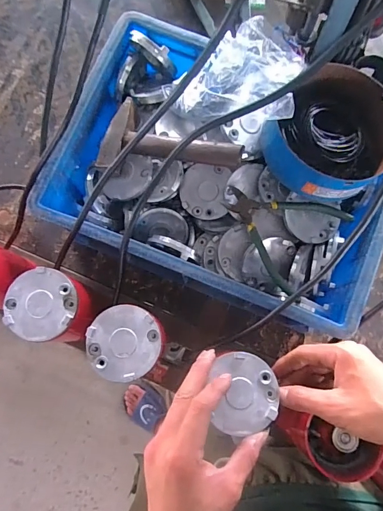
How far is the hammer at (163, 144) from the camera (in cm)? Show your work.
Edge pixels: (99, 147), (243, 147)
True size across the line of sight ≈ 17.2 cm
Apparent size = 243 − 99 = 144 px
Focal length ≈ 370 px
Distance = focal length × true size ÷ apparent size = 370 × 17.2 ÷ 144 = 44.2 cm
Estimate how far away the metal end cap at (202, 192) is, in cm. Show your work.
Edge pixels: (205, 164), (205, 220)
True size across the line of sight ≈ 7.3 cm
Apparent size = 220 − 164 = 56 px
Distance = focal length × true size ÷ apparent size = 370 × 7.3 ÷ 56 = 48.2 cm
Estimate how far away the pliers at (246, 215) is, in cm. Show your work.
Edge pixels: (223, 202), (352, 219)
True size across the line of sight ≈ 15.6 cm
Apparent size = √((352 − 223)² + (219 − 202)²) = 130 px
Distance = focal length × true size ÷ apparent size = 370 × 15.6 ÷ 130 = 44.4 cm
